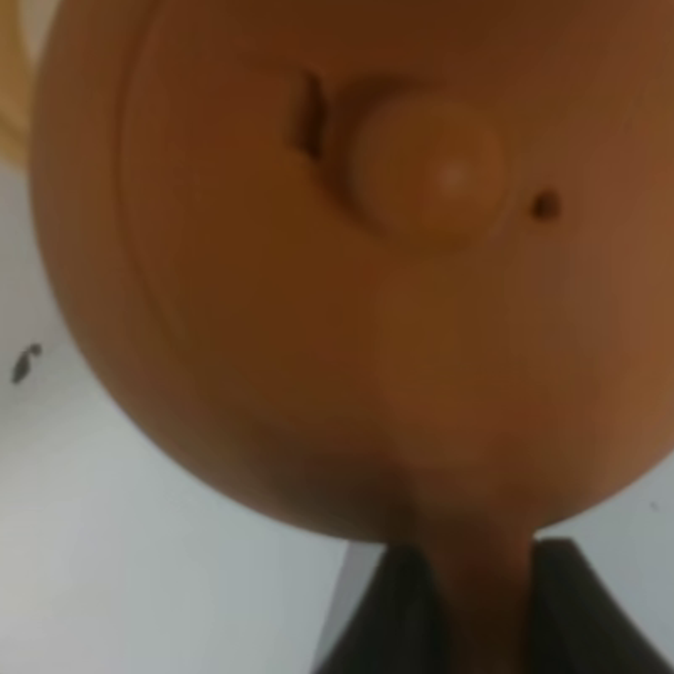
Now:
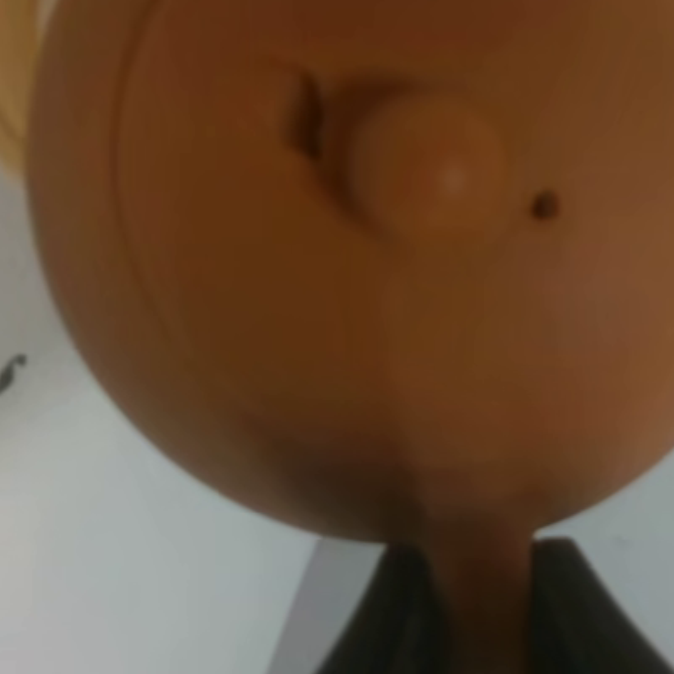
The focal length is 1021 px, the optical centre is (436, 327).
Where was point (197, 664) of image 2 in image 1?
[239, 647]
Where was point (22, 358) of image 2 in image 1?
[36, 348]
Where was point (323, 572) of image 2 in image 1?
[361, 552]
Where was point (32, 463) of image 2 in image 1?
[55, 452]
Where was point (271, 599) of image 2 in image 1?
[310, 580]
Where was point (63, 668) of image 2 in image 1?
[103, 653]
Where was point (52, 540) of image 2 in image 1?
[82, 527]
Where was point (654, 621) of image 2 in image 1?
out of view
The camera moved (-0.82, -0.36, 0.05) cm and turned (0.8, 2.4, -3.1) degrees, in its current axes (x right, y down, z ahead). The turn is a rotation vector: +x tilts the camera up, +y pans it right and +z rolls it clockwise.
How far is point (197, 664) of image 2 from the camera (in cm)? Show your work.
Same point in image 1: (239, 647)
Lens distortion: small
Without the rotation = (239, 647) rotated by (-0.8, -2.4, 3.1) degrees = (176, 653)
Parallax in x = 176 - 197 = -21 px
Pixels from centre = 176 - 436 = -260 px
Depth = (focal length × move right - pixels from centre × move ahead) / parallax = (1021 × (-0.82) - (-260) × 0.05) / (-21) = (-837.22 - (-13)) / (-21) = -824.22 / (-21) = 39.2 cm
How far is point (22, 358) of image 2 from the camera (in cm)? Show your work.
Same point in image 1: (36, 348)
Lens distortion: small
Without the rotation = (36, 348) rotated by (-0.8, -2.4, 3.1) degrees = (-15, 340)
Parallax in x = -15 - 22 = -37 px
Pixels from centre = -15 - 436 = -451 px
Depth = (focal length × move right - pixels from centre × move ahead) / parallax = (1021 × (-0.82) - (-451) × 0.05) / (-37) = (-837.22 - (-22.55)) / (-37) = -814.67 / (-37) = 22.0 cm
